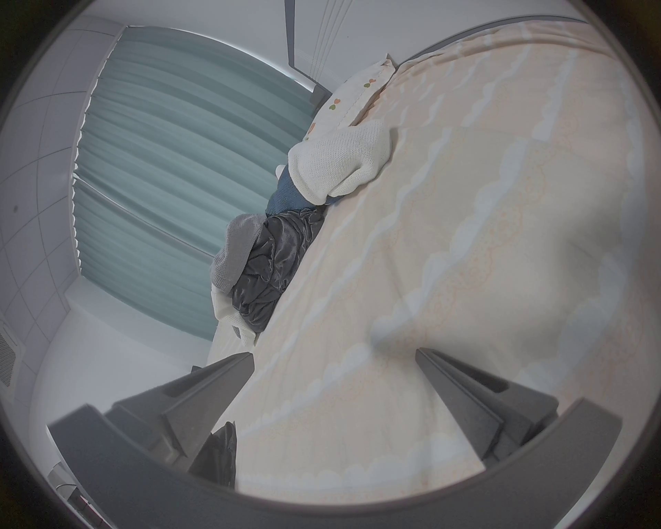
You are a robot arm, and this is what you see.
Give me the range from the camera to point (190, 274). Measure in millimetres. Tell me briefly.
Estimated at 1690 mm.
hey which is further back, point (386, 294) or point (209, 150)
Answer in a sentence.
The farther one is point (209, 150).
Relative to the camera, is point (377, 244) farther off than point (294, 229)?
no
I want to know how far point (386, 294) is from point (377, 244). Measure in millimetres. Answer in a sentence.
It's about 51 mm.
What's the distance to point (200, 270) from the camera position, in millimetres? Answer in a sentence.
Point (200, 270) sits about 1688 mm away.
